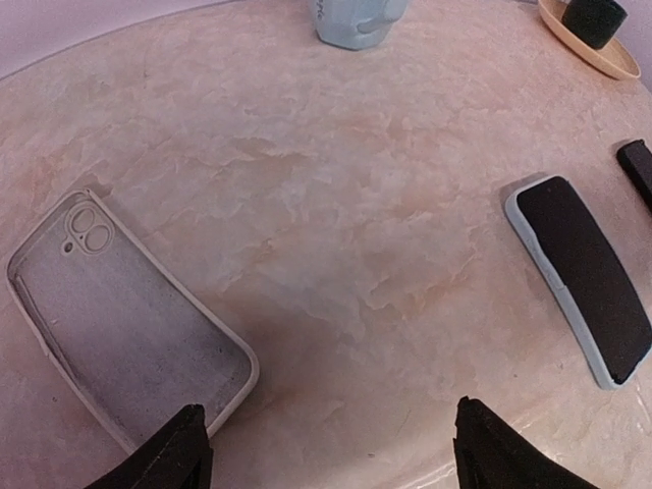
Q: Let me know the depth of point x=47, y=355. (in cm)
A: Depth: 14.1 centimetres.
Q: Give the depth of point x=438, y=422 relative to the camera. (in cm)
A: Depth: 15.6 centimetres.
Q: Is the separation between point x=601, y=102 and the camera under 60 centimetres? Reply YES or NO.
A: YES
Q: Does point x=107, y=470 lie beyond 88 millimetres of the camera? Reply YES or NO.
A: YES
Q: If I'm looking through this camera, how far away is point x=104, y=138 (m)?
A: Roughly 0.205 metres from the viewpoint.
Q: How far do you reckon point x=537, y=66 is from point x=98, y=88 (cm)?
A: It's about 43.7 centimetres.
